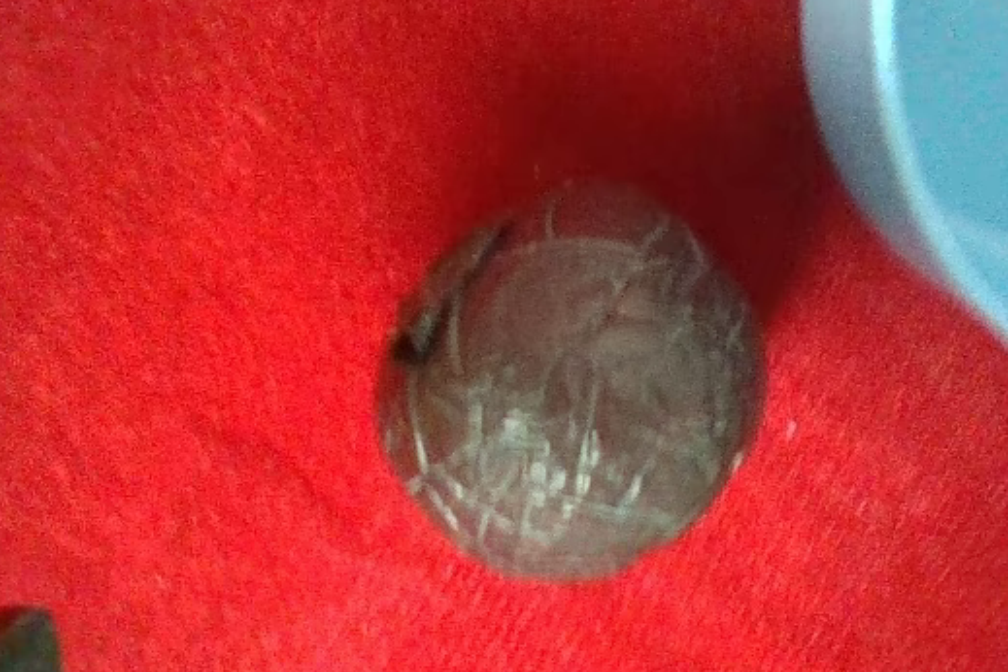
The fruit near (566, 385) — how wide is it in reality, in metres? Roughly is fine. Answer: Looks like 0.05 m.
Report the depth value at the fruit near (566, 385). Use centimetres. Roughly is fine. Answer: 16 cm or so.
